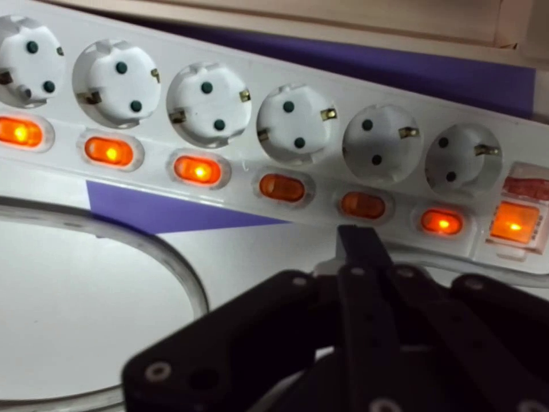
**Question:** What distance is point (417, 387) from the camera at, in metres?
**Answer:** Around 0.08 m

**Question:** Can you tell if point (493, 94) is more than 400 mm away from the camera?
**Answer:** Nope

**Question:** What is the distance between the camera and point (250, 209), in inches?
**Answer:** Around 8 in

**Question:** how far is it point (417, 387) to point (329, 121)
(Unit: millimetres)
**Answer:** Around 157 mm

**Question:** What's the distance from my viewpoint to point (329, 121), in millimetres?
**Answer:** Around 215 mm

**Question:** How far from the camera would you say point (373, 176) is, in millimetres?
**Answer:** Around 216 mm

